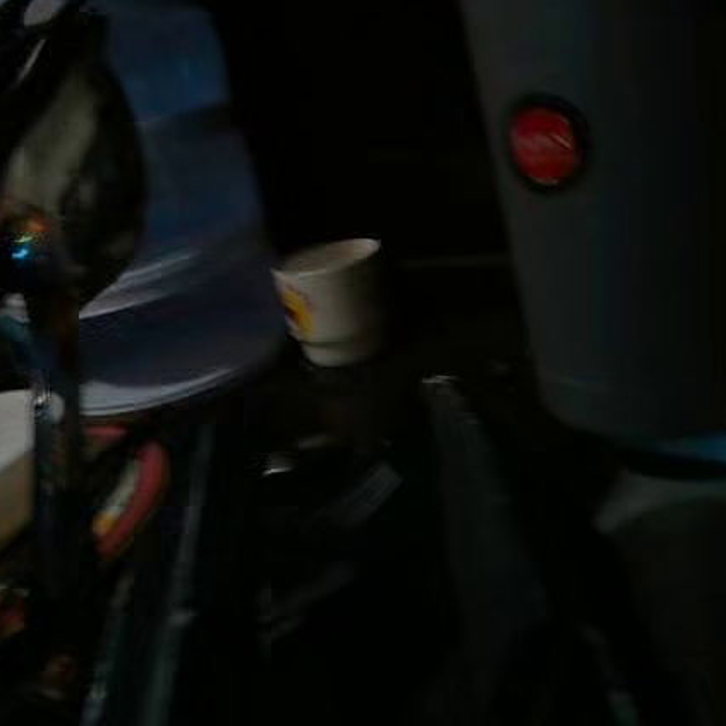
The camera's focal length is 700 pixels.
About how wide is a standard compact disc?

About 12 centimetres

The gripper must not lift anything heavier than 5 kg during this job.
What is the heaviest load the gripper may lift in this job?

5 kg

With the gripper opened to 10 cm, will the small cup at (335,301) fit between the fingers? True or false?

True

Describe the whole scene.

The scene is very dark and blurry. A pale cup with a yellow and red mark stands near the middle, between a bluish object on the left and a large grey object on the right. Shiny metallic shapes and other unclear items are at the left edge.

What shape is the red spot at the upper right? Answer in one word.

Round

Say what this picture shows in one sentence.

It is a dim, blurred view of a pale cup among larger objects on a dark surface.

